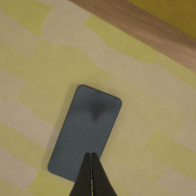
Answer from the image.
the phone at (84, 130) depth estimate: 0.266 m.
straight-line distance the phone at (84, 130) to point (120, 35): 0.158 m.
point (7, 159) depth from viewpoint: 0.278 m.
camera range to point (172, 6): 0.711 m.
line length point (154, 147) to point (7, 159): 0.248 m.
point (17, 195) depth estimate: 0.285 m.
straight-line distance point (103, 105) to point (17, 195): 0.218 m.
